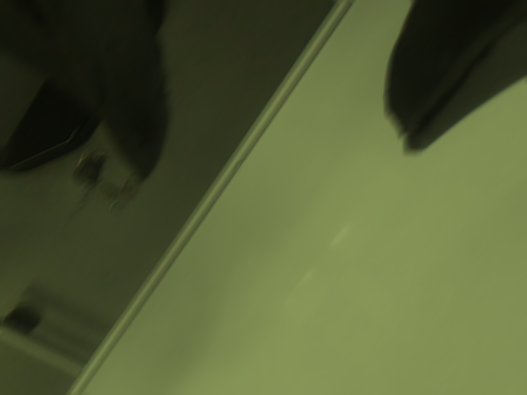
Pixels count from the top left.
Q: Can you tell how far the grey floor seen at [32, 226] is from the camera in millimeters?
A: roughly 1054 mm
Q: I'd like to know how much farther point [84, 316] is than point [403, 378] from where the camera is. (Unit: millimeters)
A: roughly 796 mm
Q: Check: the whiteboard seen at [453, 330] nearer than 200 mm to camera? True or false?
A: false
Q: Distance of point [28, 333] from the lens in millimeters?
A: roughly 1048 mm
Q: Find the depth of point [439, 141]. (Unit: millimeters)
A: roughly 338 mm
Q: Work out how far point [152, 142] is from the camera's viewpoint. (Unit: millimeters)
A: roughly 111 mm
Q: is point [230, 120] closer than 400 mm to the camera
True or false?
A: false
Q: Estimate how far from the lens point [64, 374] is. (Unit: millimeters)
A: roughly 1085 mm
